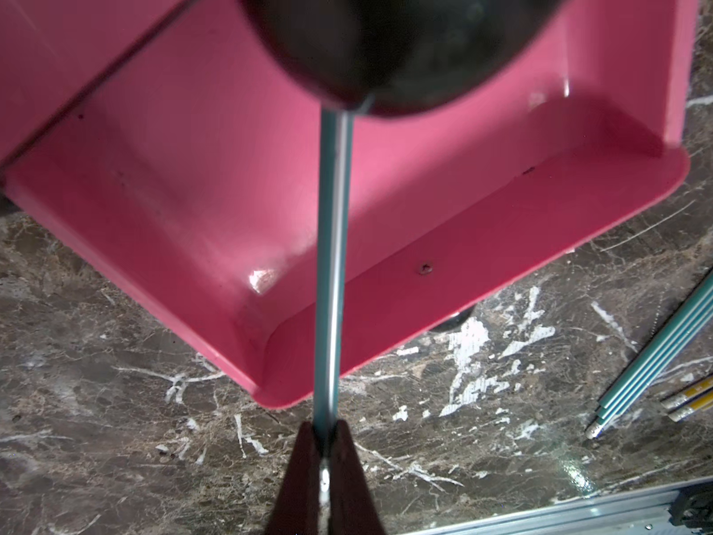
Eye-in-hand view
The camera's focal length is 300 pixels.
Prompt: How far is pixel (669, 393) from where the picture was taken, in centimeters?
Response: About 33.9 cm.

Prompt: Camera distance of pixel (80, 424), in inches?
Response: The camera is 8.9 in from pixel (80, 424).

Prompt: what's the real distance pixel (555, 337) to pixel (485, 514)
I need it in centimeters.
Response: About 25.6 cm, straight-line.

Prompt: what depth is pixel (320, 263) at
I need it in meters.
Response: That's 0.072 m.

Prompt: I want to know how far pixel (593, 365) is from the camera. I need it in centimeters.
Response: 30.1 cm or so.

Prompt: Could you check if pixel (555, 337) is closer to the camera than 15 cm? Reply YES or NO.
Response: NO

